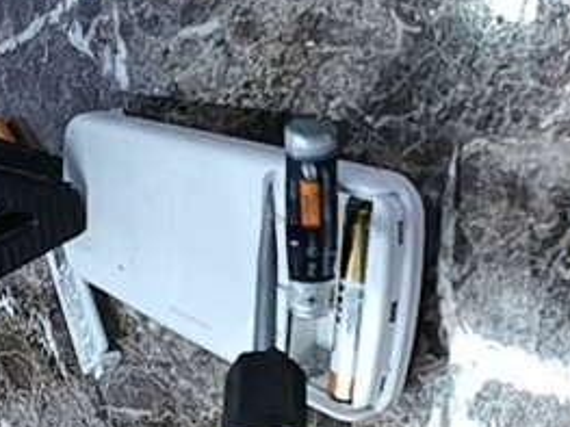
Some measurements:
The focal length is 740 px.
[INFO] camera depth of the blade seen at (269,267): 164 mm
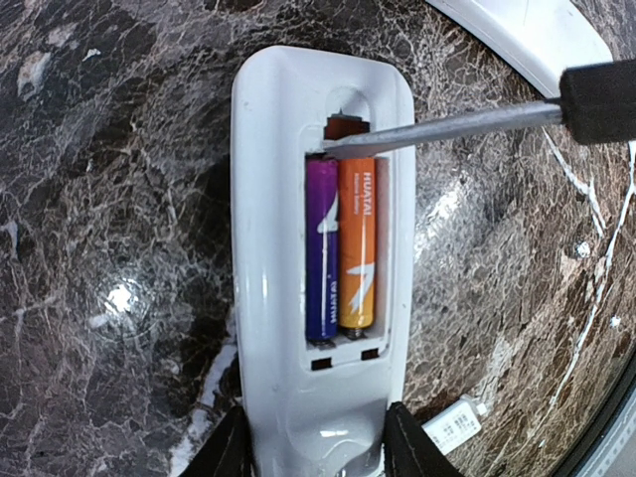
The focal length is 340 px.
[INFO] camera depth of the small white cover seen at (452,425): 112 mm
